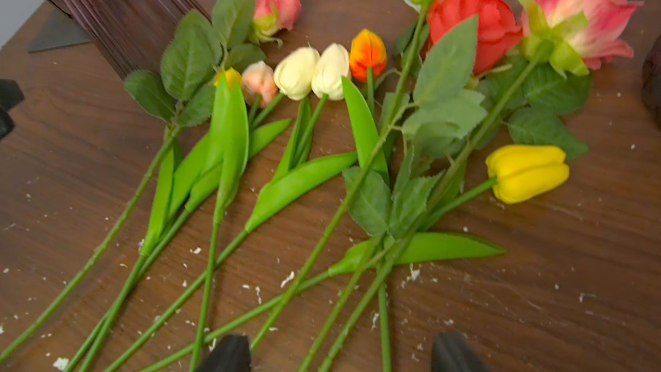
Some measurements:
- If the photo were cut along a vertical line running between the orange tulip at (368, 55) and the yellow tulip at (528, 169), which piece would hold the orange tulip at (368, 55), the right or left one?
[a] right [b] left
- b
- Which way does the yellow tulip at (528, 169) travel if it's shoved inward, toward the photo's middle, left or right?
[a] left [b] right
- a
